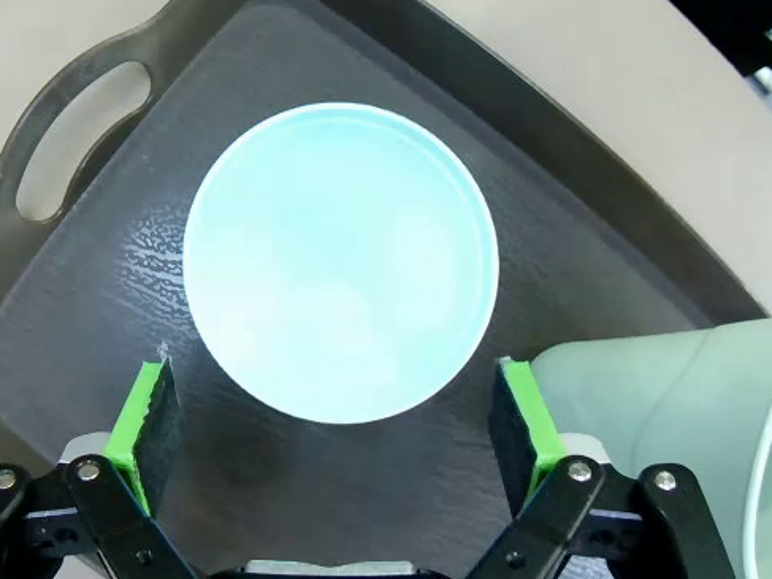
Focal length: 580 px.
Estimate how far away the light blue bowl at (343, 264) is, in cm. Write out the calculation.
Real span ≈ 11.1 cm
Opposite edges: (340, 103), (340, 422)
Span in the image = 422 - 103 = 319 px
Depth = focal length × real span / span in the image = 580 × 11.1 / 319 = 20.2 cm
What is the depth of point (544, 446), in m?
0.10
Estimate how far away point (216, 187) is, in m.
0.20
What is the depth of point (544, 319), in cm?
26.0
